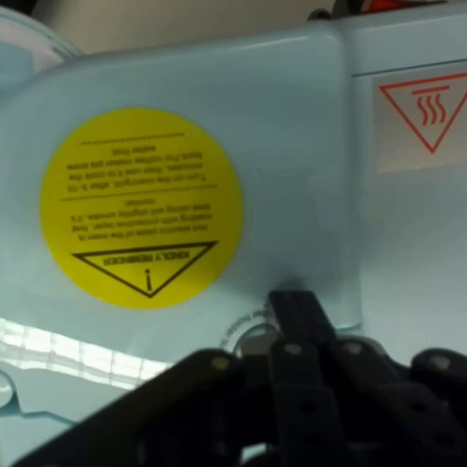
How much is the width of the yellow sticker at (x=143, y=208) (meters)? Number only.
0.064

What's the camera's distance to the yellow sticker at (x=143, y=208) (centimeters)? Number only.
16.4

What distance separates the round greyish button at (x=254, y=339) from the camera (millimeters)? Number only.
174

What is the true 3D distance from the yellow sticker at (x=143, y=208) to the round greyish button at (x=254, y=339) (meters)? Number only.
0.056

